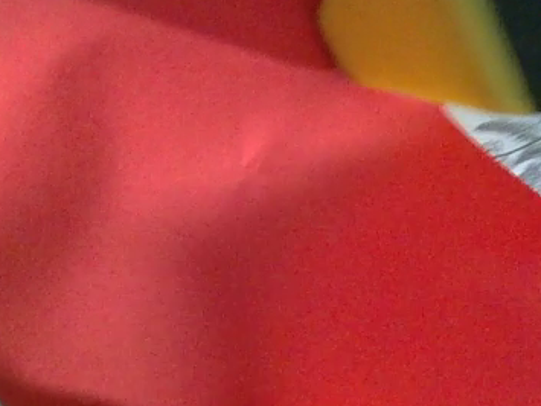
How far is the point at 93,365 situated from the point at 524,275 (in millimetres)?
88

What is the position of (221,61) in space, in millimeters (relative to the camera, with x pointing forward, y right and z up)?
(105, -8, 24)

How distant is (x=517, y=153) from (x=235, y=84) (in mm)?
66

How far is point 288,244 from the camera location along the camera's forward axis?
10.6cm

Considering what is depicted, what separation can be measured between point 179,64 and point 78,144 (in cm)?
2.2

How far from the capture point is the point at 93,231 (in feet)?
0.306

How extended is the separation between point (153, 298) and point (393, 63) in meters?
0.055

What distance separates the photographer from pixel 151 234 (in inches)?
3.81

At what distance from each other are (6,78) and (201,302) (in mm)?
46

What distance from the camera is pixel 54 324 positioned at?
0.293ft

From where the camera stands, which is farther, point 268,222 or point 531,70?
point 268,222

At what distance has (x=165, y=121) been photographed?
0.100 meters

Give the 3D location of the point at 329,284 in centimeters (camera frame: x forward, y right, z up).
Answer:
(10.8, 1.1, -1.5)

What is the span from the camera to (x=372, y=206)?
0.369 ft

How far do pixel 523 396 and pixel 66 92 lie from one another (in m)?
0.106

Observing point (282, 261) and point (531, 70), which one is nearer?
point (531, 70)

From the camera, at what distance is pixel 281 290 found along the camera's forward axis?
104 millimetres

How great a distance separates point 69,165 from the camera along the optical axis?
0.093 meters

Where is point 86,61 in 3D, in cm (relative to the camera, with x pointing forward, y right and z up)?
(9.6, -2.9, 2.2)

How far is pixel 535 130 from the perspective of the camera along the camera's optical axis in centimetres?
13.3
